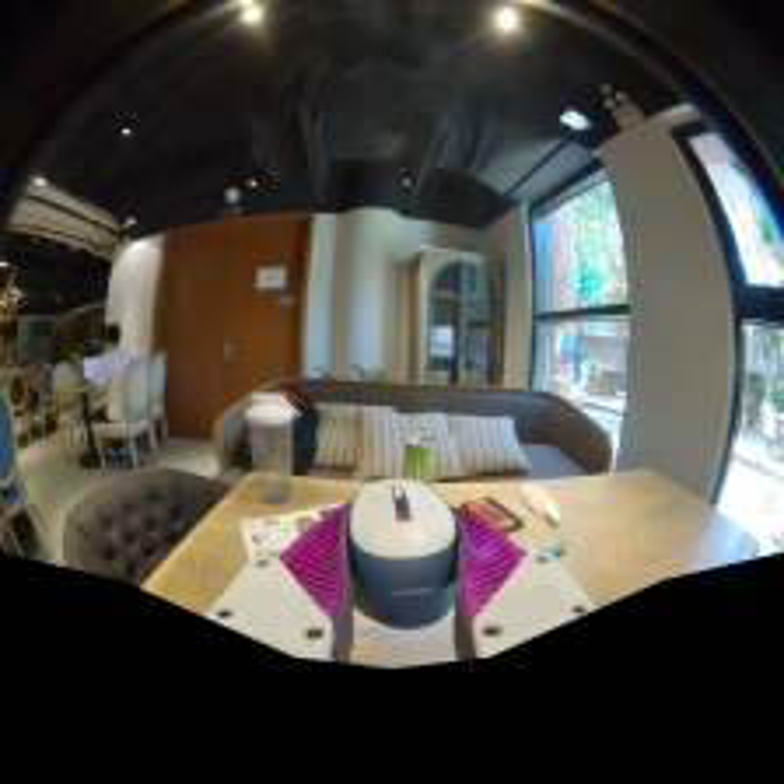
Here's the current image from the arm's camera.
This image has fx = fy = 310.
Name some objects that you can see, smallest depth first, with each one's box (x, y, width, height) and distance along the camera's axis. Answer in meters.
clear plastic bottle: [245, 392, 53, 112], 0.528 m
green can: [402, 434, 36, 52], 0.530 m
black and orange box: [462, 497, 63, 39], 0.539 m
striped pillow: [448, 416, 84, 60], 1.364 m
striped pillow: [354, 410, 112, 70], 1.383 m
black backpack: [238, 385, 80, 91], 1.428 m
gray sofa: [214, 378, 398, 108], 1.484 m
striped pillow: [315, 402, 53, 67], 1.513 m
white dining chair: [91, 357, 67, 112], 1.888 m
white dining chair: [150, 350, 18, 91], 2.474 m
glass door cabinet: [413, 248, 87, 137], 2.823 m

